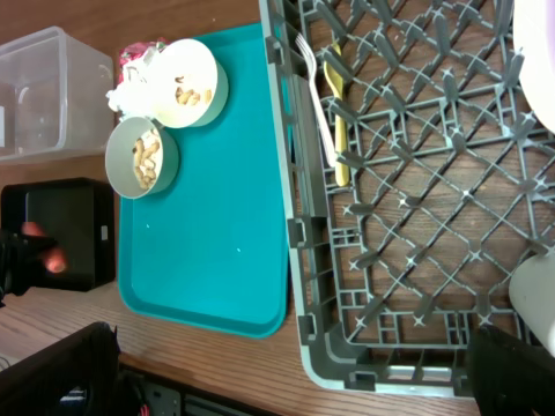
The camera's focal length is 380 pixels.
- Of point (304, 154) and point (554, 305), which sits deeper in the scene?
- Point (304, 154) is the farther one.
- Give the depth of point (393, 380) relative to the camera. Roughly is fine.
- 13 inches.
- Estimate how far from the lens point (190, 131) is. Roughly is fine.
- About 22 inches.
